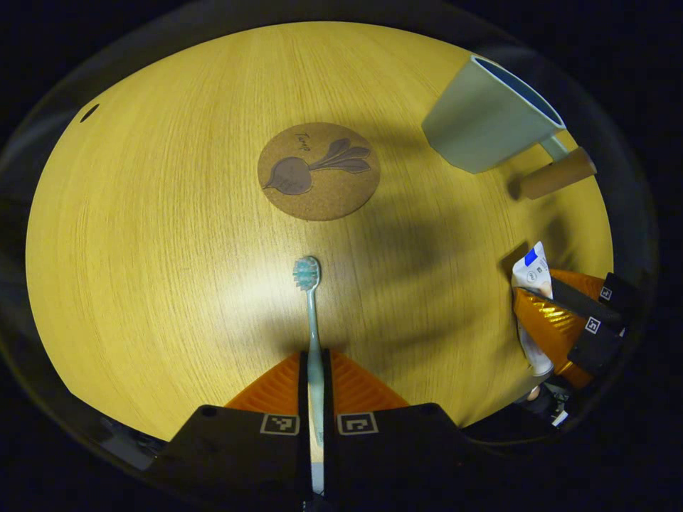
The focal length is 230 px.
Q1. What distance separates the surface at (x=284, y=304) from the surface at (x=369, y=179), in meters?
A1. 0.102 m

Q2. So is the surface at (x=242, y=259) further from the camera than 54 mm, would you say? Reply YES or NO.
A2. YES

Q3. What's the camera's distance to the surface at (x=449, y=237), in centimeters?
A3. 14.1 cm

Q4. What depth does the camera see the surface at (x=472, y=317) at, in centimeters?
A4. 14.0 cm

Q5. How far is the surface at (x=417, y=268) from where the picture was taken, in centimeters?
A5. 13.8 cm

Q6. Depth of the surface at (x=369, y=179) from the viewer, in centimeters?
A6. 13.6 cm

